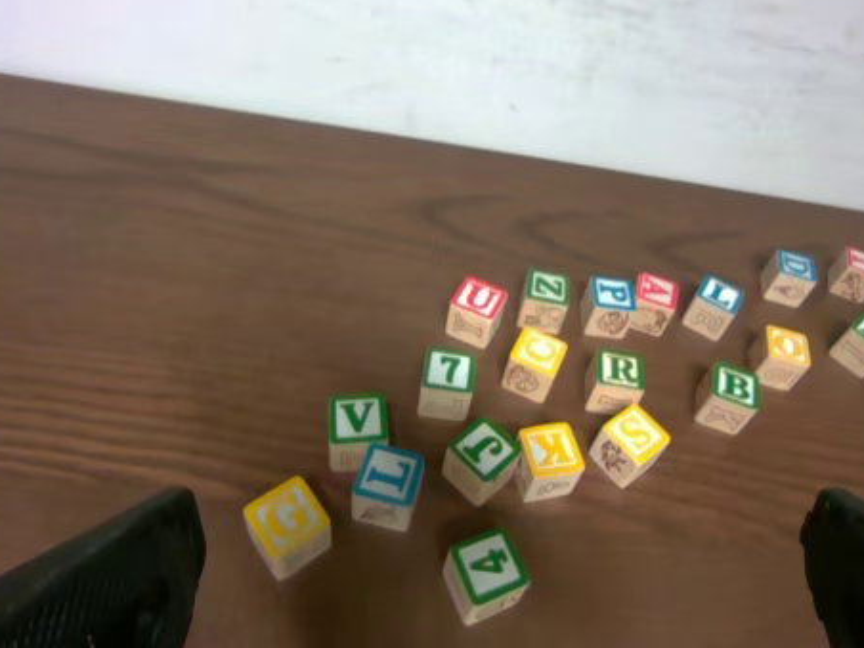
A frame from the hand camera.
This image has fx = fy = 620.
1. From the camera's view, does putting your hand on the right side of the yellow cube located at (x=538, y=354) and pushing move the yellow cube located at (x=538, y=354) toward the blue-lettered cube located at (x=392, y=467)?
yes
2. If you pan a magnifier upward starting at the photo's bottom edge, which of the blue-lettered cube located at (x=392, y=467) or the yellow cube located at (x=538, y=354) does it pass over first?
the blue-lettered cube
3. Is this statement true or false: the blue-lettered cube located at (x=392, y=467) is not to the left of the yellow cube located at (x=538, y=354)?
false
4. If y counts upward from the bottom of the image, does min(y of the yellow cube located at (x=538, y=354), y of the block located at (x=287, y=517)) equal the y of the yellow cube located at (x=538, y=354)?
no
